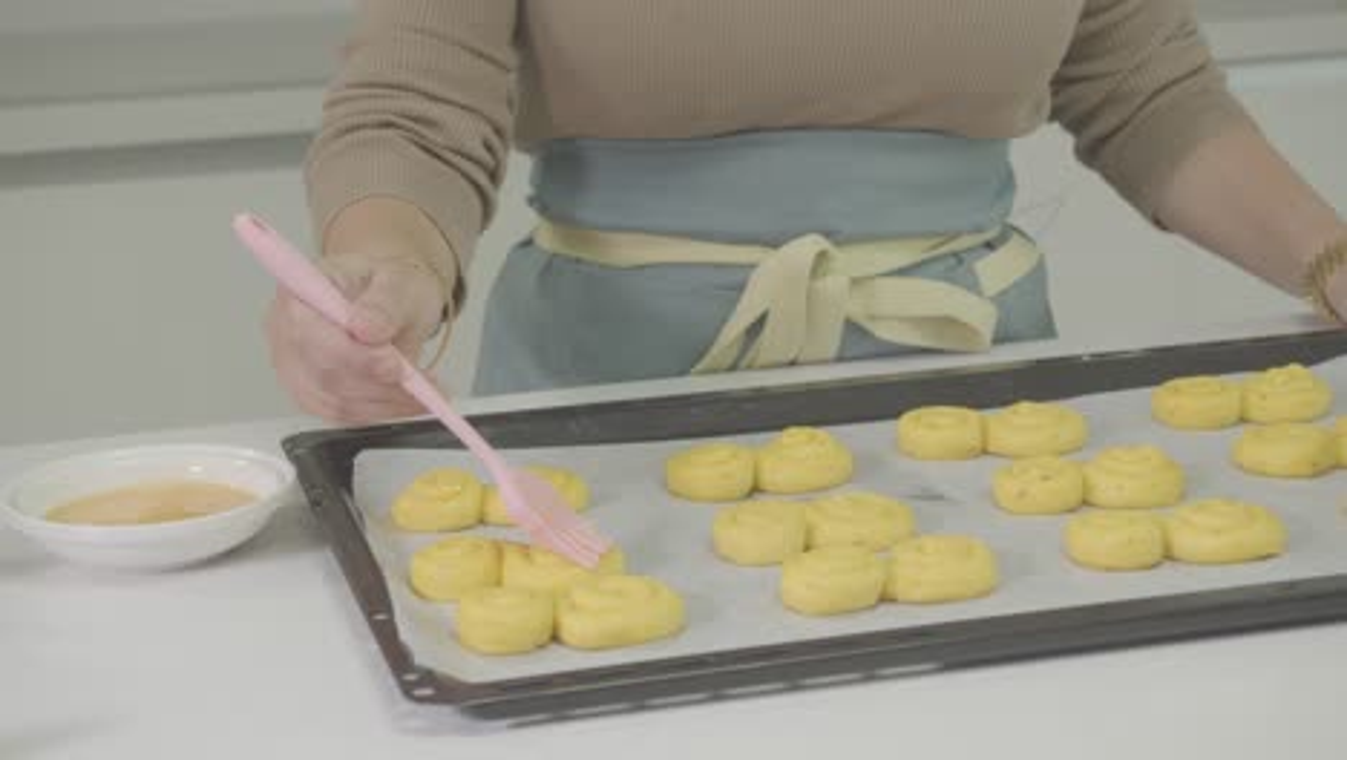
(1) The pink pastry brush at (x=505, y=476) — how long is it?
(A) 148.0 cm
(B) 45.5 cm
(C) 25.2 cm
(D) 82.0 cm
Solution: C
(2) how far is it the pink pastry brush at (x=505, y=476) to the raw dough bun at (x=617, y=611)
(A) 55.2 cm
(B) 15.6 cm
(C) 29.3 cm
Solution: B
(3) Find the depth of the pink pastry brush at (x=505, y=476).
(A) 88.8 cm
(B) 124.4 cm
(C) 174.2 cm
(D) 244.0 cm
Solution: C
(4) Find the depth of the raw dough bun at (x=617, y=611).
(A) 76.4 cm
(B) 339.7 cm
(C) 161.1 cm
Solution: C
